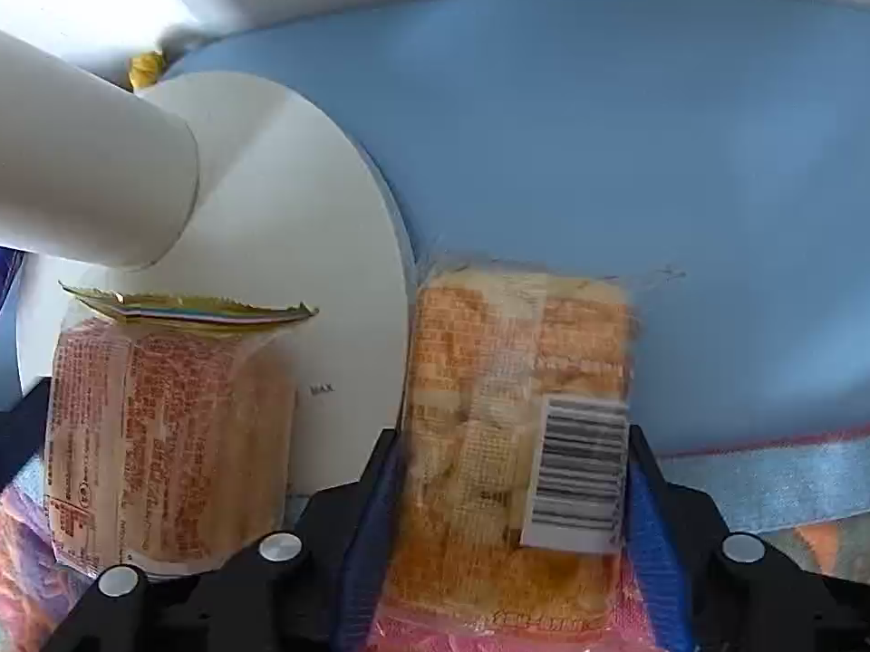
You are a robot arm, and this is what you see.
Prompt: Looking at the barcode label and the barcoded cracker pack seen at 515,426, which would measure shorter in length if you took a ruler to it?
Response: the barcode label

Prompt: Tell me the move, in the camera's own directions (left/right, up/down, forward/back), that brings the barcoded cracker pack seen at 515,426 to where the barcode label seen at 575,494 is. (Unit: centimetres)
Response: right: 1.2cm; down: 1.3cm; back: 0.4cm

